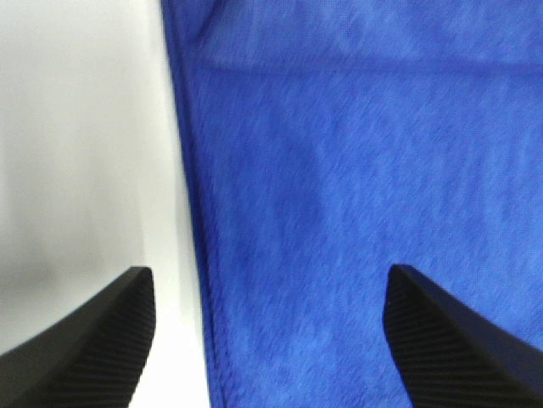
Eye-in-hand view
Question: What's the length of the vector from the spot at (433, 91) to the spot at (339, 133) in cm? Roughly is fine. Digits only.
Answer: 6

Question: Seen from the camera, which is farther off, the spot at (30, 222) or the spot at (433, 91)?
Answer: spot at (433, 91)

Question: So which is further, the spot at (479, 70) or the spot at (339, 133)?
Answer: spot at (479, 70)

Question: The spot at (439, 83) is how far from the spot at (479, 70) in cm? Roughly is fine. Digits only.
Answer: 3

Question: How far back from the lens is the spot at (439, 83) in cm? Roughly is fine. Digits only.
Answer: 21

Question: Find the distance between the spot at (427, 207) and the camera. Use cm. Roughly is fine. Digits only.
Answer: 21

